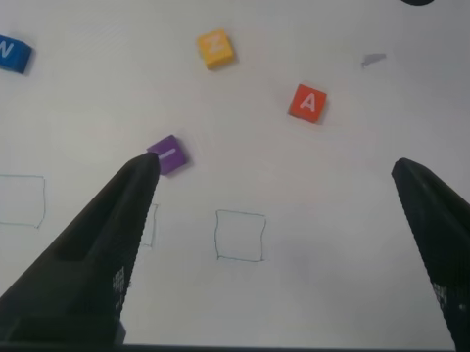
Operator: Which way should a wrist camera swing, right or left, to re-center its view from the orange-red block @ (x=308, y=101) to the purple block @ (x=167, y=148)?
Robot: left
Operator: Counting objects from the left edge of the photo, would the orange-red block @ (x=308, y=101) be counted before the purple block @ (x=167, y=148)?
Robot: no
